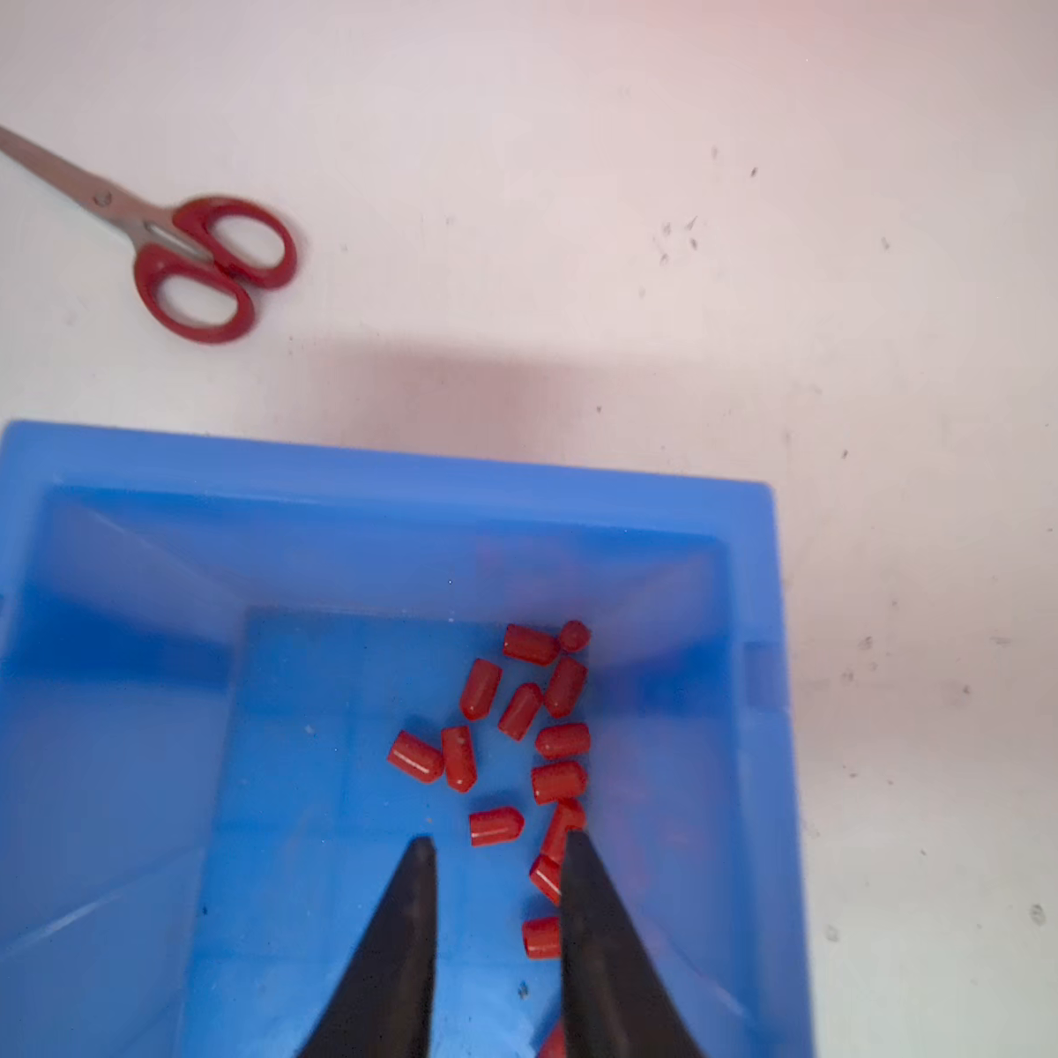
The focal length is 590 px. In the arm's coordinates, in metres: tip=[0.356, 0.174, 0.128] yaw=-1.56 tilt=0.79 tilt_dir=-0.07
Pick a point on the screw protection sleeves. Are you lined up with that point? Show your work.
Screw protection sleeves: pixel (561, 783)
Where the gripper would land if lowered vertically: (476, 798)
Error right in the image: about 0.028 m
Error up in the image: about 0.005 m
Image right, in the arm's axes = (cos(yaw), sin(yaw)) = (cos(-1.56), sin(-1.56)) = (0.011, -1.000)
Image up, in the arm's axes = (-sin(yaw), cos(yaw)) = (1.000, 0.011)
Move = error right * image right + error up * image up = 0.028 * (0.011, -1.000) + 0.005 * (1.000, 0.011) = (0.005, -0.028) m
New position = tip + move = (0.356, 0.174) + (0.005, -0.028) = (0.361, 0.146) m
Distance to move = sqrt(0.005^2 + (-0.028)^2) = 0.028 m
Lined up (within 0.02 m)? 0.028 >= 0.02, so no
